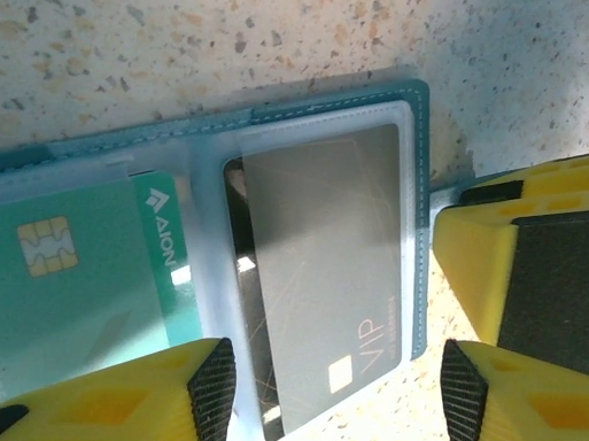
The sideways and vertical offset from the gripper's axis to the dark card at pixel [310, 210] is 0.3 in left and 0.6 in up.
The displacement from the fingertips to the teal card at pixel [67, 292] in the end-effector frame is 2.2 in left, 0.6 in up and 0.1 in forward.
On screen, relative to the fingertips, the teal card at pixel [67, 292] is higher.
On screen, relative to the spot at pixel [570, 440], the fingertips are higher.
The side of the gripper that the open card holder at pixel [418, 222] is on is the right.
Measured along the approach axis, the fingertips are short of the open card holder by 2.5 in.
